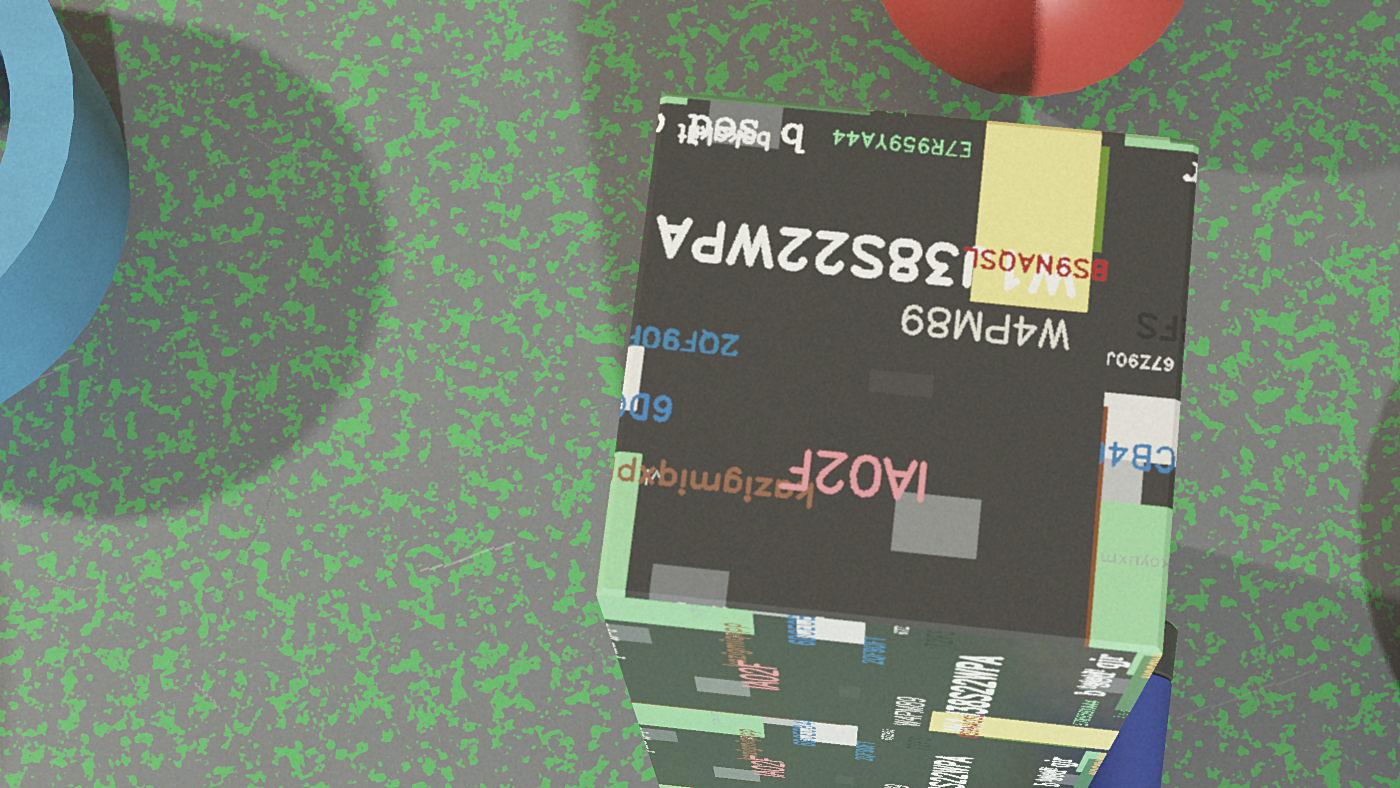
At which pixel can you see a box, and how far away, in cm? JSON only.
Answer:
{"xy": [896, 445], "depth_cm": 37.2}

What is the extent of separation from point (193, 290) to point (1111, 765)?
0.212 metres

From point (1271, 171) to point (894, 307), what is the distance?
24.0 centimetres

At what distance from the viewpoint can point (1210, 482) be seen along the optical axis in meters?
0.577

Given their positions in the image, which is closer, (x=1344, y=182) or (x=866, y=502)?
(x=866, y=502)

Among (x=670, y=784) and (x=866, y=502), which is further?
(x=670, y=784)

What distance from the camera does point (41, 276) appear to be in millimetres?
564

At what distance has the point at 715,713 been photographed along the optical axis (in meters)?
0.439

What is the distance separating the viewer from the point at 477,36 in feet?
2.006

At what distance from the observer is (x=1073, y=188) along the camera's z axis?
0.381 metres

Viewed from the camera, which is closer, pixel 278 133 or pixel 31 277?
pixel 31 277

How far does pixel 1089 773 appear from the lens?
0.451m

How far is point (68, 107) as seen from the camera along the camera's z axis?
0.558 m

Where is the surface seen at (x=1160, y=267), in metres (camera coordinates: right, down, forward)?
(0.060, -0.017, 0.377)

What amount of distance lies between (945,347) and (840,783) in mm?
135

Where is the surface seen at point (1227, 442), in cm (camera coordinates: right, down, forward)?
(10.6, 1.0, 57.9)

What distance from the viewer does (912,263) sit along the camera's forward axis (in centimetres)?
37.9

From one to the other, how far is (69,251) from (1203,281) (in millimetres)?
229
